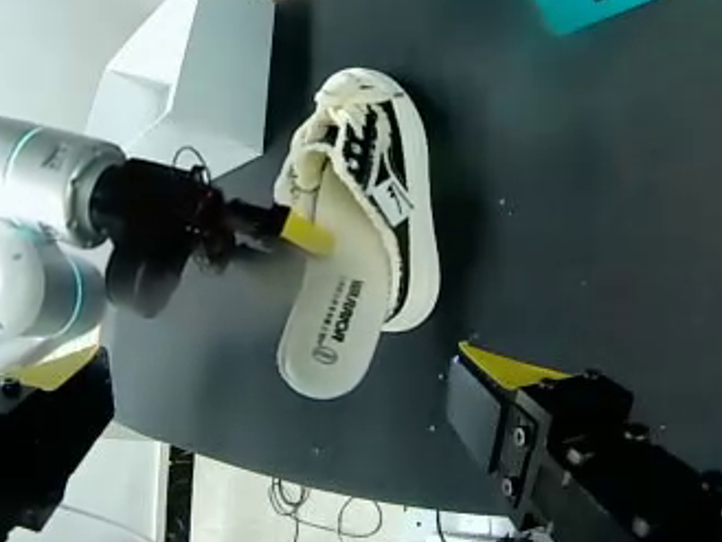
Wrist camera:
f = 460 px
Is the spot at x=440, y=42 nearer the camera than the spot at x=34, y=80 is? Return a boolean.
true

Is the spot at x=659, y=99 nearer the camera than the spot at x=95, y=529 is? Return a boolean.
true

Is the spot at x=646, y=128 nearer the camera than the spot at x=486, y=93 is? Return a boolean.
true

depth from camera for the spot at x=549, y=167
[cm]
about 33.2 cm

